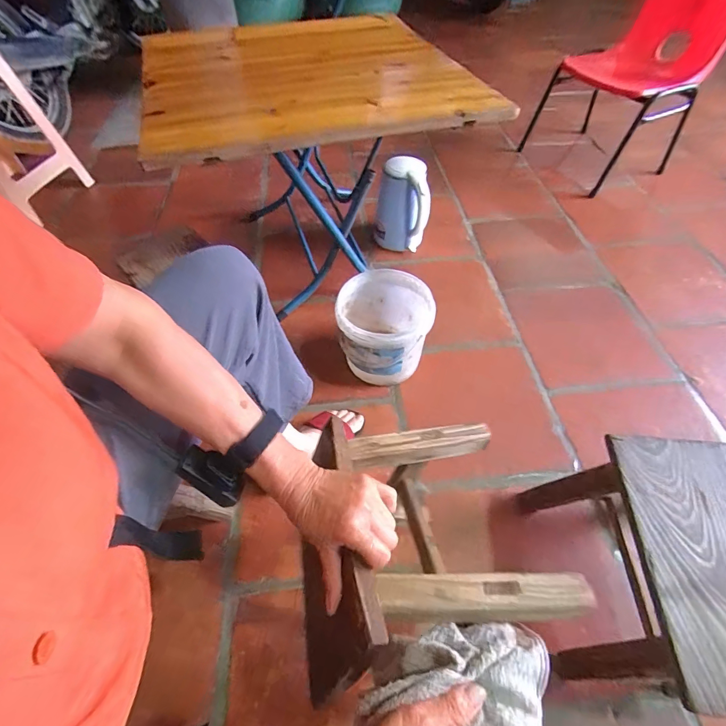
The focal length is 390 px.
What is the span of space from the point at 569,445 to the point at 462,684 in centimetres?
61.6

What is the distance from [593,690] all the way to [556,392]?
1.789ft

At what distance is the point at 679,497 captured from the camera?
0.506m

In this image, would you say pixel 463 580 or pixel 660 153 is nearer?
pixel 463 580

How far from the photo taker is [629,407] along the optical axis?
0.854m

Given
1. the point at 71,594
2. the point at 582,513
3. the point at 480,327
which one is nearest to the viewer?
the point at 71,594

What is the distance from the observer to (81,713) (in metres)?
0.235

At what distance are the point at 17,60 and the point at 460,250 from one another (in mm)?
1855

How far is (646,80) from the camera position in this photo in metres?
1.505

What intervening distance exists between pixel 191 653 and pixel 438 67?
1225 millimetres

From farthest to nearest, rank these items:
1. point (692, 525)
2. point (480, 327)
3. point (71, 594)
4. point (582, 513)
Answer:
point (480, 327) > point (582, 513) > point (692, 525) > point (71, 594)

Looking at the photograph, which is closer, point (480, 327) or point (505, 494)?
point (505, 494)

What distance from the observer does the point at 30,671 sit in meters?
0.174

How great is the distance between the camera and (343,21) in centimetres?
100.8

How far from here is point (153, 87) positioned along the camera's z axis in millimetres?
753

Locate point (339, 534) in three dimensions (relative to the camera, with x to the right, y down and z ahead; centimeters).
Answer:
(-2.3, 16.1, 36.4)

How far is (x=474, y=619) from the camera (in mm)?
376

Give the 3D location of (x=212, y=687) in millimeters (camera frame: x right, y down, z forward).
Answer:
(-230, 494, 591)

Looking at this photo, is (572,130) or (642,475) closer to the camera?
(642,475)

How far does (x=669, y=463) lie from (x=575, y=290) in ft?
2.412

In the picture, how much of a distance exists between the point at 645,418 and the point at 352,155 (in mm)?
1461

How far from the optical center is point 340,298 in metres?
0.855

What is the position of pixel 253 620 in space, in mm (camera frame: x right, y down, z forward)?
(-182, 423, 638)
